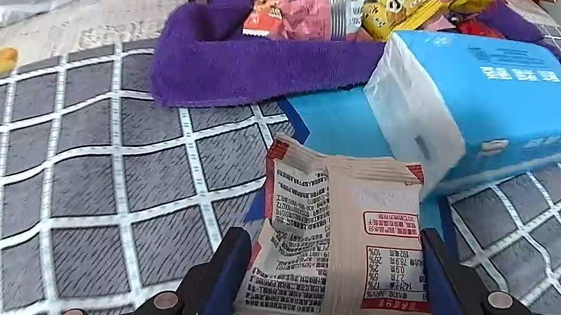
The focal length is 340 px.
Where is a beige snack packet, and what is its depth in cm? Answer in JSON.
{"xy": [336, 265], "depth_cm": 9.6}
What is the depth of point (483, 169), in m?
0.168
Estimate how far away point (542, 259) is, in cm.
17.0
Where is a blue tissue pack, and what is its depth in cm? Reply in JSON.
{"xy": [479, 110], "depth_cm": 15.2}
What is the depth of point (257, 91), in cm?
18.4
